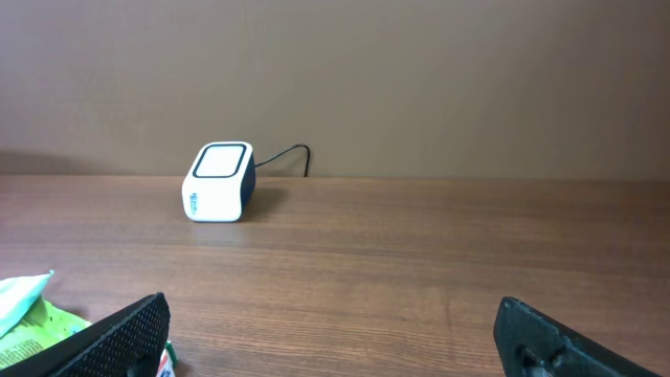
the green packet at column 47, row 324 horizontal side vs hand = Left.
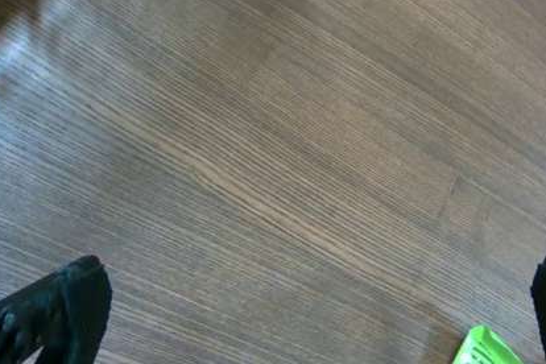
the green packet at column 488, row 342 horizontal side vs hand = Right.
